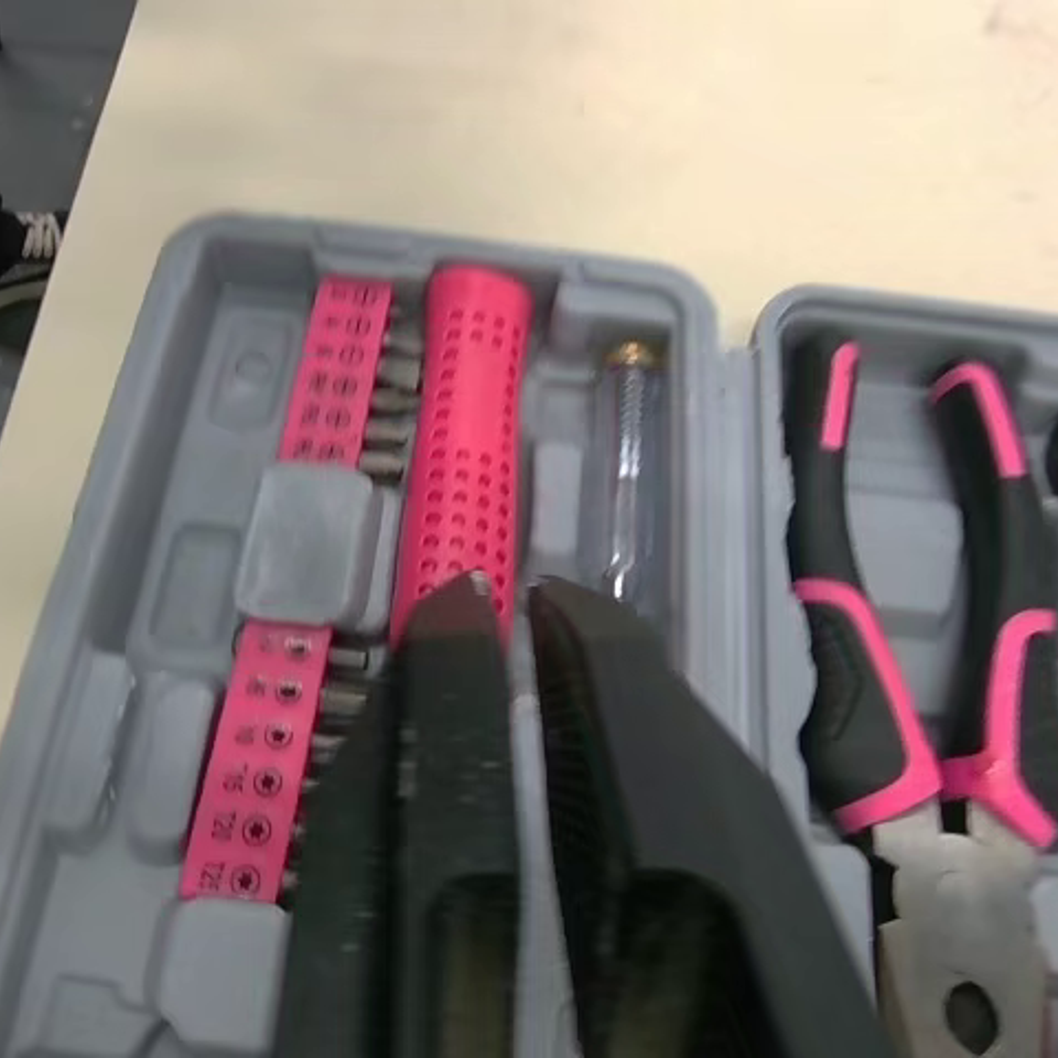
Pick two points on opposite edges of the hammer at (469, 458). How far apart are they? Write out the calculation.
True size ≈ 2.1 cm
Opposite edges: (413, 453), (519, 463)
Apparent size = sqrt((519 - 413)^2 + (463 - 453)^2) = 106 px
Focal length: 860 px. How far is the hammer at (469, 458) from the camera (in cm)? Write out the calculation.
Distance = focal length * true size / apparent size = 860 * 2.1 / 106 = 17.0 cm
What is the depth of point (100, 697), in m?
0.152
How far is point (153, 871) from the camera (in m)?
0.143
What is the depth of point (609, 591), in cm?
16.4
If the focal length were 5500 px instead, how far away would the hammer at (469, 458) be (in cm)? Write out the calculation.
Distance = focal length * true size / apparent size = 5500 * 2.1 / 106 = 109.0 cm
